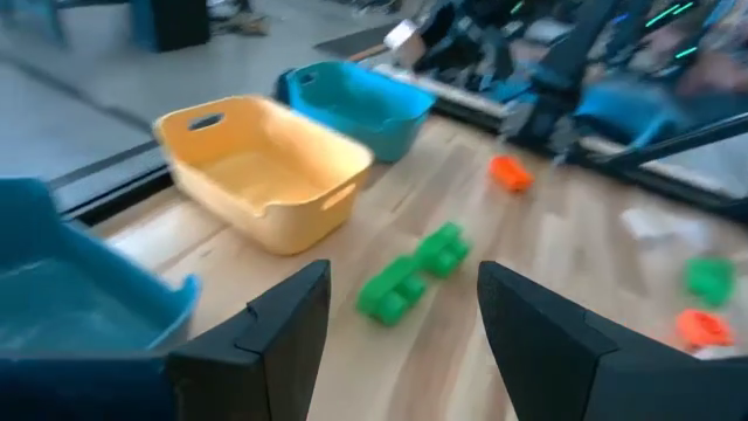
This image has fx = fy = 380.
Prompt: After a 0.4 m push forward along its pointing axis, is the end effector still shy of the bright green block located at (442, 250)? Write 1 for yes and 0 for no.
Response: 0

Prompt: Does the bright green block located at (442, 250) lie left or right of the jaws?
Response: right

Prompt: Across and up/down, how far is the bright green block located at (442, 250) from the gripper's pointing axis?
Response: right: 0.056 m / down: 0.114 m

